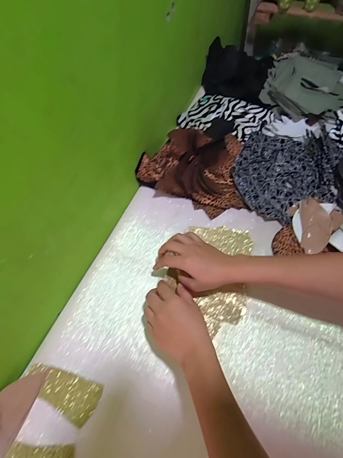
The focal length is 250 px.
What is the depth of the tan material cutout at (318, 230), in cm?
50.2
